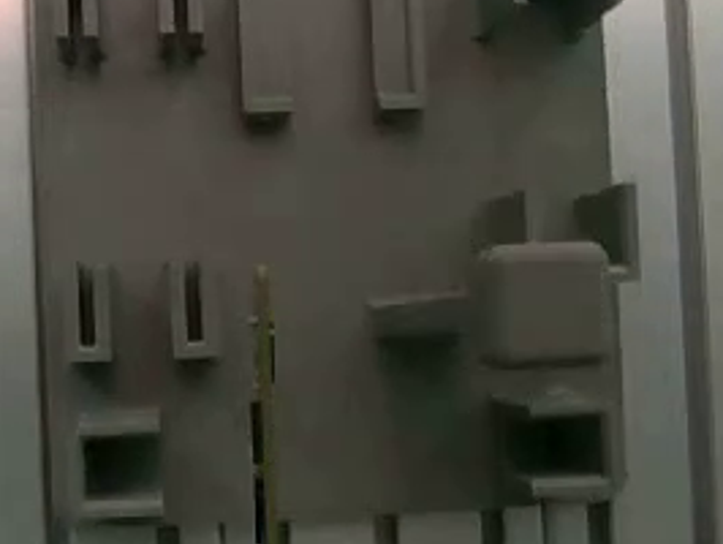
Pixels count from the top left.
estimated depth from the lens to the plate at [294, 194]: 15.4 inches.
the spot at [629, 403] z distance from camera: 16.3 inches.
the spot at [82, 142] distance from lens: 14.9 inches.
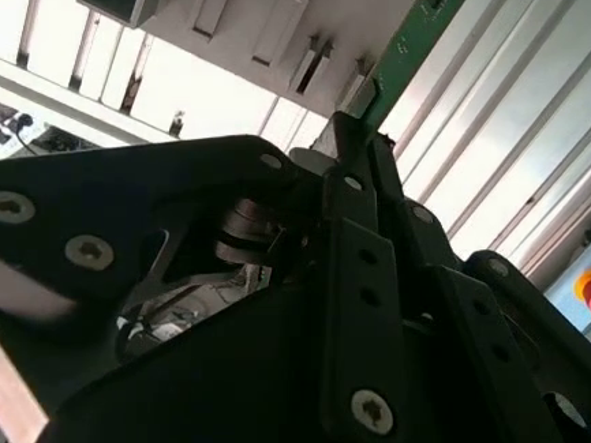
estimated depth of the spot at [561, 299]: 16.9 inches.
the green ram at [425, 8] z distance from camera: 6.2 inches.
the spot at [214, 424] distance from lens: 2.6 inches.
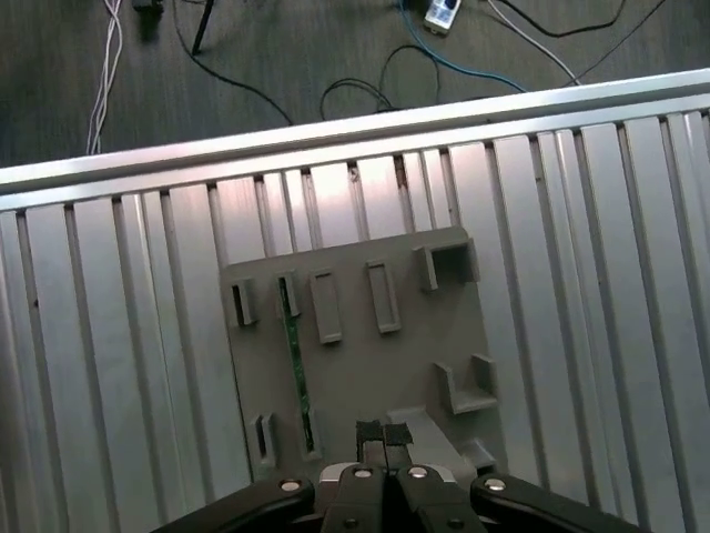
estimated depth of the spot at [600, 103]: 15.1 inches.
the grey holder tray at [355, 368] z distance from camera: 14.1 inches.
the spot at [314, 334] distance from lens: 14.1 inches.
